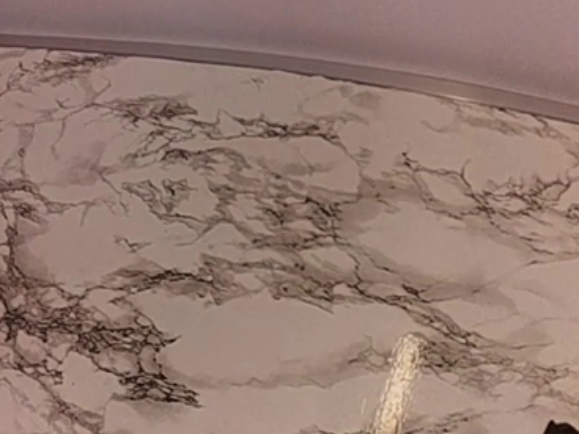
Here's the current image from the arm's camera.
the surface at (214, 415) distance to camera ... 37.6 cm
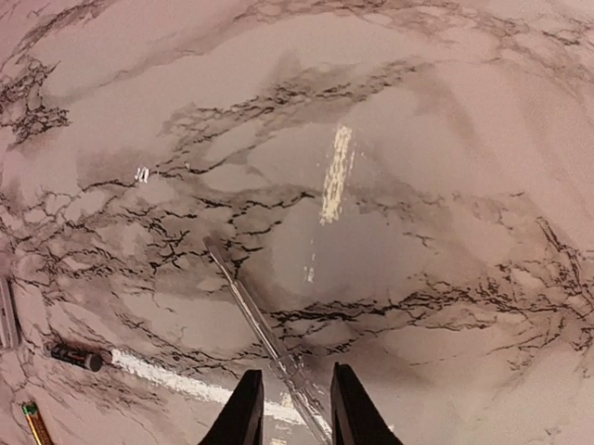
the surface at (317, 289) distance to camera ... 12.7 cm
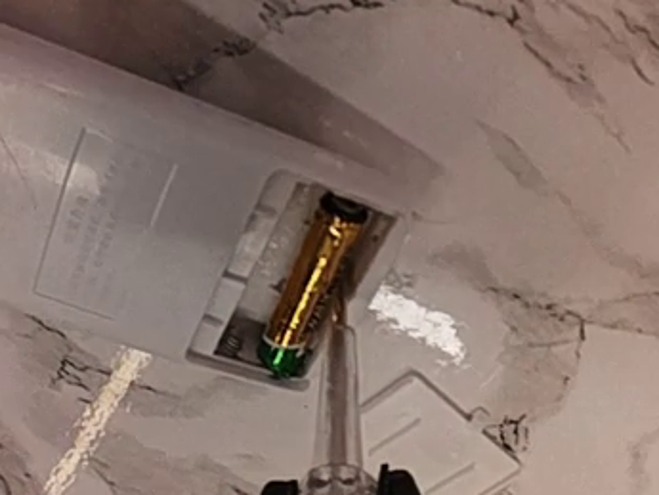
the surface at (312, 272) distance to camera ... 14.0 cm
